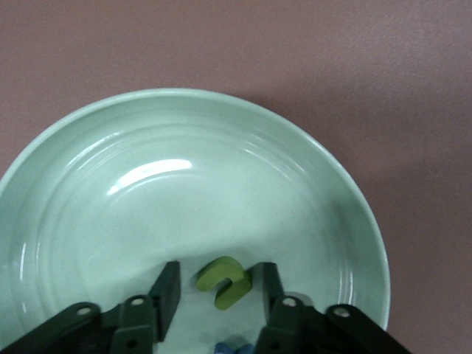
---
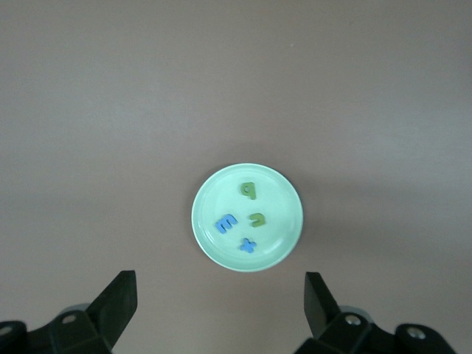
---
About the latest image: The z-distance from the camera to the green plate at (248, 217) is 53.8 centimetres.
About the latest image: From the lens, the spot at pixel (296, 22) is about 50.6 centimetres away.
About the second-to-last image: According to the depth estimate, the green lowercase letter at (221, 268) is 15.1 centimetres from the camera.
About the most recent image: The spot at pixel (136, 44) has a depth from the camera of 50.9 centimetres.
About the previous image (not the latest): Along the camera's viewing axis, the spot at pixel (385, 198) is 15.2 centimetres out.
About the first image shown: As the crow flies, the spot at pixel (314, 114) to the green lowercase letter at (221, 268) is 9.4 centimetres.
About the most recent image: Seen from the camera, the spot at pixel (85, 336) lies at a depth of 9.2 centimetres.
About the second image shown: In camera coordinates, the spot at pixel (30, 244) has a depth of 54.8 centimetres.
